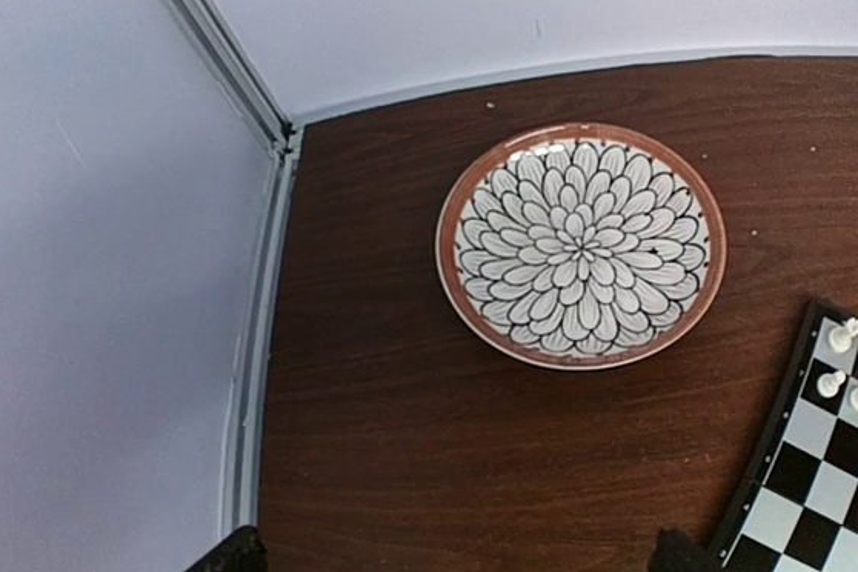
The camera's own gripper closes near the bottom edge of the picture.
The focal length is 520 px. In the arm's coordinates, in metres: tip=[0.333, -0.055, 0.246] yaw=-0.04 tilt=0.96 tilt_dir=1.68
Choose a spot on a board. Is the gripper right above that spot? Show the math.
Board: at (824, 531)
Spot straight below the gripper: (535, 560)
Gap right in the image ≈ 0.185 m
Gap up in the image ≈ -0.008 m, ignoring height (the point only appears above the landing spot because of the viewpoint)
Image right, in the arm's axes = (cos(yaw), sin(yaw)) = (cos(-0.04), sin(-0.04)) = (0.999, -0.040)
Image up, in the arm's axes = (-sin(yaw), cos(yaw)) = (0.040, 0.999)
Move = gap right × image right + gap up × image up = 0.185 × (0.999, -0.040) + (-0.008) × (0.040, 0.999) = (0.184, -0.015) m
Target = tip + move = (0.333, -0.055) + (0.184, -0.015) = (0.517, -0.070) m
Length of the move = √(0.184² + (-0.015)²) = 0.185 m
Lined up (within 0.02 m)? 0.185 ≥ 0.02, so no
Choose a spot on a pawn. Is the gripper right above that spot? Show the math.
Pawn: at (841, 335)
Spot straight below the gripper: (535, 560)
Gap right in the image ≈ 0.226 m
Gap up in the image ≈ 0.118 m
Image right, in the arm's axes = (cos(yaw), sin(yaw)) = (cos(-0.04), sin(-0.04)) = (0.999, -0.040)
Image up, in the arm's axes = (-sin(yaw), cos(yaw)) = (0.040, 0.999)
Move = gap right × image right + gap up × image up = 0.226 × (0.999, -0.040) + 0.118 × (0.040, 0.999) = (0.230, 0.109) m
Target = tip + move = (0.333, -0.055) + (0.230, 0.109) = (0.563, 0.054) m
Length of the move = √(0.230² + 0.109²) = 0.255 m
Lined up (within 0.02 m)? 0.255 ≥ 0.02, so no
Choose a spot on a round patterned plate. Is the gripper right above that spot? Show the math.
Round patterned plate: at (581, 239)
Spot straight below the gripper: (535, 560)
Gap right in the image ≈ 0.048 m
Gap up in the image ≈ 0.223 m
Image right, in the arm's axes = (cos(yaw), sin(yaw)) = (cos(-0.04), sin(-0.04)) = (0.999, -0.040)
Image up, in the arm's axes = (-sin(yaw), cos(yaw)) = (0.040, 0.999)
Move = gap right × image right + gap up × image up = 0.048 × (0.999, -0.040) + 0.223 × (0.040, 0.999) = (0.057, 0.221) m
Target = tip + move = (0.333, -0.055) + (0.057, 0.221) = (0.390, 0.166) m
Length of the move = √(0.057² + 0.221²) = 0.228 m
Lined up (within 0.02 m)? 0.228 ≥ 0.02, so no
